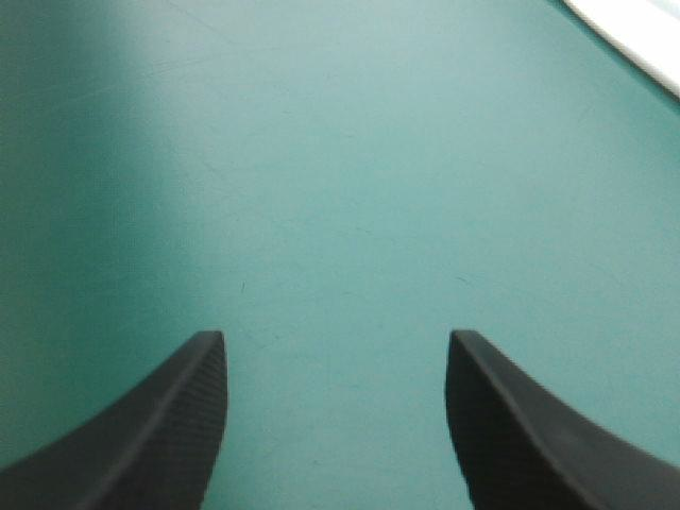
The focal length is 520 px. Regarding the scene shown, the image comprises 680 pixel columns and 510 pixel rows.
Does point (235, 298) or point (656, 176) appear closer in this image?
point (235, 298)

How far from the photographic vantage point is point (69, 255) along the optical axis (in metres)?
0.273

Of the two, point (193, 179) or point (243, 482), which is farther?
point (193, 179)

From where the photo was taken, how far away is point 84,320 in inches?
9.93

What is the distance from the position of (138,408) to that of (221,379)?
0.031 meters

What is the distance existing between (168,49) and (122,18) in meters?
0.052

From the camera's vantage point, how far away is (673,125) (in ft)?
1.267

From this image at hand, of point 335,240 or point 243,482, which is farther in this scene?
point 335,240

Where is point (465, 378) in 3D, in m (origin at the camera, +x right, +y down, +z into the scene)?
(0.026, 0.030, 0.104)

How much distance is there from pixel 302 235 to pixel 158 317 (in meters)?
0.087

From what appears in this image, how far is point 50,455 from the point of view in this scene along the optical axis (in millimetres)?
71

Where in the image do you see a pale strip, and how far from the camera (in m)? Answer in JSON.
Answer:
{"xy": [638, 36], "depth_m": 0.447}

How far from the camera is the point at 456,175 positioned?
334 millimetres

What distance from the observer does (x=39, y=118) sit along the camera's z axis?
332 mm

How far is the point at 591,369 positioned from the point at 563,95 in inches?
8.79

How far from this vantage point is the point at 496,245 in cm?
30.2

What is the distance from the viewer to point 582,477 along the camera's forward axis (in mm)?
65

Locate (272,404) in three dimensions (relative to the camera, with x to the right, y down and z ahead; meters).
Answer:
(-0.028, 0.078, 0.235)
